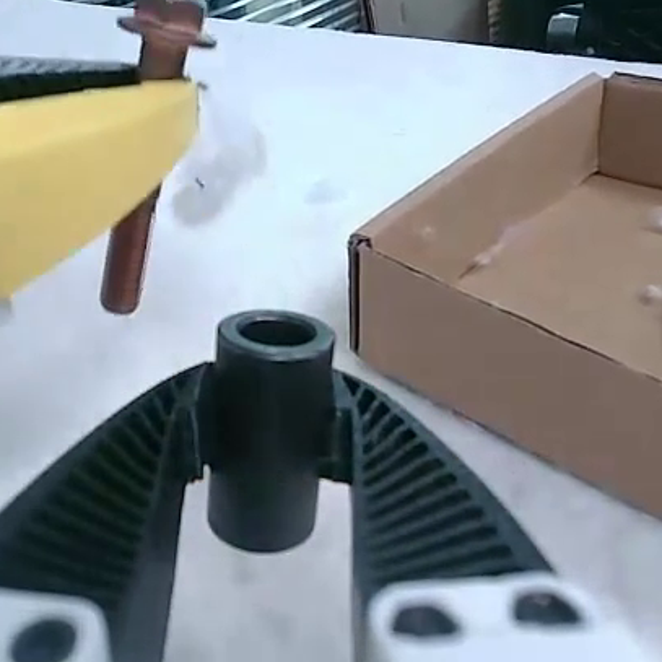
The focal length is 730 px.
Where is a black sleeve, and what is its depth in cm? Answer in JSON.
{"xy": [272, 374], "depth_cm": 11.4}
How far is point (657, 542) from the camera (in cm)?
16.3
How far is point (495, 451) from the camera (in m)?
0.19
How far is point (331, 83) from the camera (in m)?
0.42
